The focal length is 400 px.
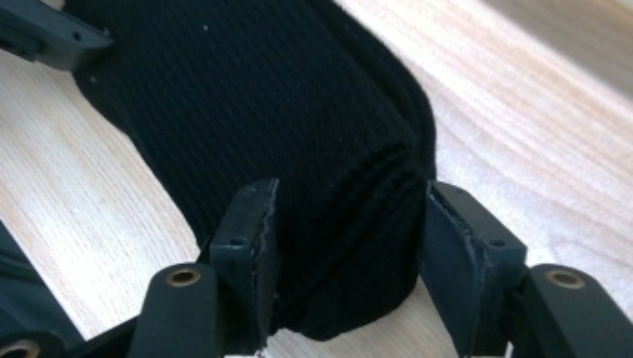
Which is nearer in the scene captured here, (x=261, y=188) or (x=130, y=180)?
(x=261, y=188)

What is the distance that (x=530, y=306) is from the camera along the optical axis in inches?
2.52

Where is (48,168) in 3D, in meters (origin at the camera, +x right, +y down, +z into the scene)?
(-0.109, -0.004, 0.158)

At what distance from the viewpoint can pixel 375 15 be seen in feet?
0.482

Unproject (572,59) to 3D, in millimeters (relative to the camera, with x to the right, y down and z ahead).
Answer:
(84, -40, 131)

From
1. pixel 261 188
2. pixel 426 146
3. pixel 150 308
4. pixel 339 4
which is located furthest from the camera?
pixel 339 4

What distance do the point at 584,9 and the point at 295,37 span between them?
0.098 meters

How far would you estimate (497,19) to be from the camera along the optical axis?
0.138 m

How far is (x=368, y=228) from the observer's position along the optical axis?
0.102 metres

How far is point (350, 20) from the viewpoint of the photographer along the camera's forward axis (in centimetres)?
13.3

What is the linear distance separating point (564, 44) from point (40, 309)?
0.828ft

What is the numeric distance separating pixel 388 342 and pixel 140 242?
9.4cm

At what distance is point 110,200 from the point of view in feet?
0.491

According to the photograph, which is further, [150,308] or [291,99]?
[291,99]

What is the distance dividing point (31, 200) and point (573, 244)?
0.196 m

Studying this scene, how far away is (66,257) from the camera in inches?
5.82

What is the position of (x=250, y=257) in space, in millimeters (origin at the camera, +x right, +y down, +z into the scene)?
(-12, 14, 70)

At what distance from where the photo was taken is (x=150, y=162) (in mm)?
136

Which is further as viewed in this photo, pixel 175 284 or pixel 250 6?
pixel 250 6

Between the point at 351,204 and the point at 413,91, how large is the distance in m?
0.044

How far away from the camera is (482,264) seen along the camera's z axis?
6.9cm

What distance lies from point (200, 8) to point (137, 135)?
0.165 ft

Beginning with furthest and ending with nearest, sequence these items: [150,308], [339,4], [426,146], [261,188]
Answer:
[339,4] > [426,146] > [261,188] > [150,308]
